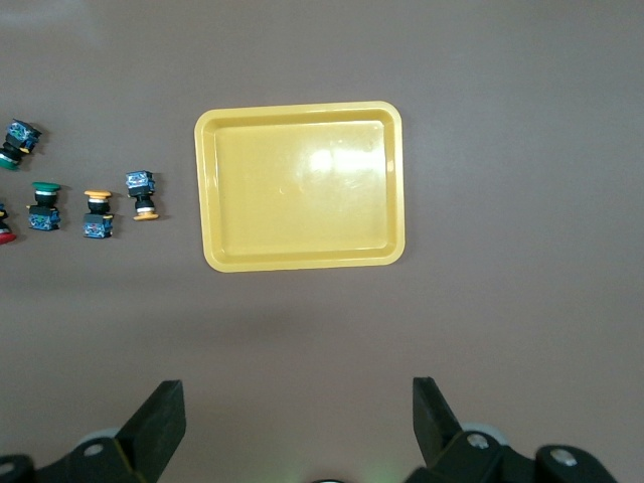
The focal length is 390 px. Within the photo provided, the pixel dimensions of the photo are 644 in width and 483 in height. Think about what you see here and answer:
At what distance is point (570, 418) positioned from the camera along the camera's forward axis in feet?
2.267

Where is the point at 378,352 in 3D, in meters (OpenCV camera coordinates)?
(0.096, 0.193, 0.685)

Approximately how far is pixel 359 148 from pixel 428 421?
567mm

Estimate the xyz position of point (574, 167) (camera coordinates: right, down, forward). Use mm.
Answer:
(417, -126, 645)

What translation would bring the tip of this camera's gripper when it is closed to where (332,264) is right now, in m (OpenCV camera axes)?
(0.024, -0.025, 0.486)

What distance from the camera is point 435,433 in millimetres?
117

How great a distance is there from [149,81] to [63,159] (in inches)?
7.92

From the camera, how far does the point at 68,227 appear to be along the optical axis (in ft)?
2.214

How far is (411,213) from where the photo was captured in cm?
65.9

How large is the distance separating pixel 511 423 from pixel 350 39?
0.721 m

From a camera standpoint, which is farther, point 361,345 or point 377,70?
point 361,345

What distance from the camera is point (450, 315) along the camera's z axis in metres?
0.676

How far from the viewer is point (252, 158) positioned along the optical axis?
655 mm

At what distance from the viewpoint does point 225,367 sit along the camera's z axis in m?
0.694

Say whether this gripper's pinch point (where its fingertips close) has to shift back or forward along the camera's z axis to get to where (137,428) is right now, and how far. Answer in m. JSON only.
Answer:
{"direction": "back", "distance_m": 0.049}

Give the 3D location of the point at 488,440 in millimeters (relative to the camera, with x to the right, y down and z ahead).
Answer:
(44, 52, 102)

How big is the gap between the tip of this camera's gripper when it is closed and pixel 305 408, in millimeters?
586

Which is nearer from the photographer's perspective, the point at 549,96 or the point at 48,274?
the point at 549,96

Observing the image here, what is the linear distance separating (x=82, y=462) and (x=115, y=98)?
69.1cm

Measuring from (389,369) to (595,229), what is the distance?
0.424 meters

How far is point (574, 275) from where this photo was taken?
2.176 feet

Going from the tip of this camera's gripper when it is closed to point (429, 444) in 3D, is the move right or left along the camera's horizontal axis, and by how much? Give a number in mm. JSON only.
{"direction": "right", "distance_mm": 45}

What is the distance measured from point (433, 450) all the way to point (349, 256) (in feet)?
1.755

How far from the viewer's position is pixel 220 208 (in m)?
0.665
